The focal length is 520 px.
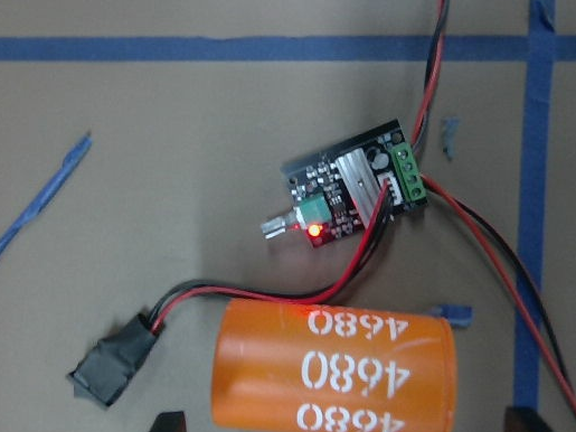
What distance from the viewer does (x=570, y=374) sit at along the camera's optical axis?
0.204 metres

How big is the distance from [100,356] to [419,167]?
14.8 centimetres

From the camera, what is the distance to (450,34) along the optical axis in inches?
8.11

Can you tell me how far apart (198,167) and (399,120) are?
0.084 m

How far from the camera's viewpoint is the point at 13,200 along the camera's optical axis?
223 mm

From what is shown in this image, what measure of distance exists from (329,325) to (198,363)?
71mm

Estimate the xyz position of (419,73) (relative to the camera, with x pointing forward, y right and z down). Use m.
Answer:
(0.208, 0.053, -0.057)

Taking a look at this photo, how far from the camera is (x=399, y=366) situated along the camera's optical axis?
0.546 ft

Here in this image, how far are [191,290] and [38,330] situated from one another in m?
0.071

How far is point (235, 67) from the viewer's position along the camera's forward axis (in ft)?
0.701

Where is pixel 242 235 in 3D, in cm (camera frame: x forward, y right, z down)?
(21.5, -1.9, 0.8)

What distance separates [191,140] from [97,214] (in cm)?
5.1

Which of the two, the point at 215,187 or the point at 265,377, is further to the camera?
the point at 215,187

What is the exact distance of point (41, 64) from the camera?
22.0 centimetres

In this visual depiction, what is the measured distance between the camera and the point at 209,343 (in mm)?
217

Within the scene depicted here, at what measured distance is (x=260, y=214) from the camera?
0.214m

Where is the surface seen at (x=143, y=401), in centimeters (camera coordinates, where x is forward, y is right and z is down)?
(22.0, -6.1, 7.9)

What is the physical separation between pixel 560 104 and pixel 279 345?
0.471 feet

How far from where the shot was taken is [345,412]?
6.59 inches

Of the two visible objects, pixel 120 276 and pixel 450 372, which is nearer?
pixel 450 372

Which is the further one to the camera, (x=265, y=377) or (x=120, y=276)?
(x=120, y=276)
